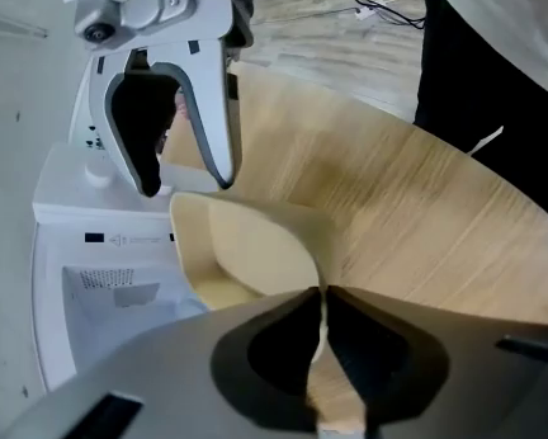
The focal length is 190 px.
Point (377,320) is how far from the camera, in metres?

0.07 metres

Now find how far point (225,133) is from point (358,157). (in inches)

5 inches

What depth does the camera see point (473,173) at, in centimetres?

11 centimetres

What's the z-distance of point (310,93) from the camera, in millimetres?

210 millimetres

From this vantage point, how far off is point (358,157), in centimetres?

17 centimetres

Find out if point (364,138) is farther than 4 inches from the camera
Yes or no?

yes

